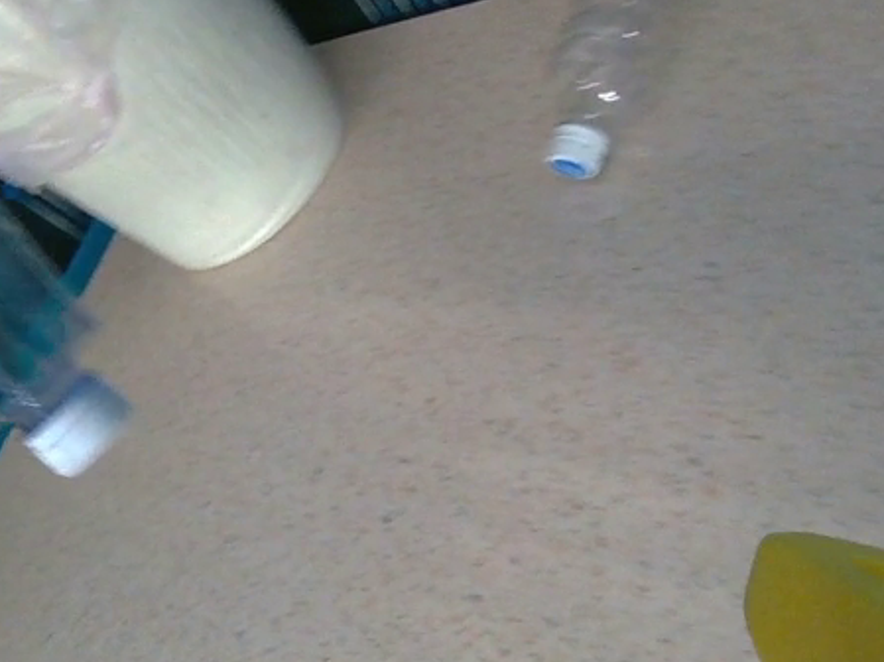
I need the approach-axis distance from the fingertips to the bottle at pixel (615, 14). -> 40.4 cm
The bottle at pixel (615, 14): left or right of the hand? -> Right
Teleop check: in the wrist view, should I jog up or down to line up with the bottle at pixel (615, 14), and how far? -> 1.7 cm up
